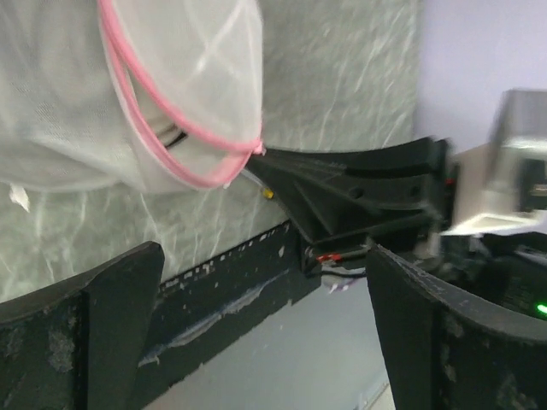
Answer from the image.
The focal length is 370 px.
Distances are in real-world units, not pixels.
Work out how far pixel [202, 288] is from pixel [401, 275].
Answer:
302 mm
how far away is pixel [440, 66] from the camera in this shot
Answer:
647 mm
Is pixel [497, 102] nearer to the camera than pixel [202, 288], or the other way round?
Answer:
pixel [202, 288]
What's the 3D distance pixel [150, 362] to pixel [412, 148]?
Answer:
300 mm
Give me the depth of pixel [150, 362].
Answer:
349 mm
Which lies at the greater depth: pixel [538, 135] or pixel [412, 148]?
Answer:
pixel [412, 148]
